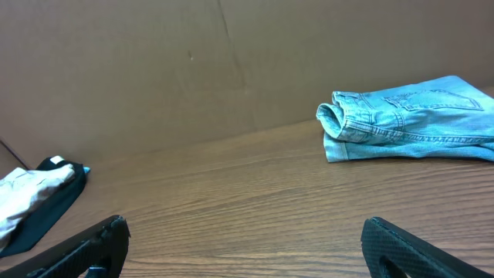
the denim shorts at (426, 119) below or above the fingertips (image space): Above.
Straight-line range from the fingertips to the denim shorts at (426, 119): 40.8 cm.
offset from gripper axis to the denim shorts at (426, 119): 27.9 cm right and 6.2 cm down.
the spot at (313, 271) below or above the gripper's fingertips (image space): Below.
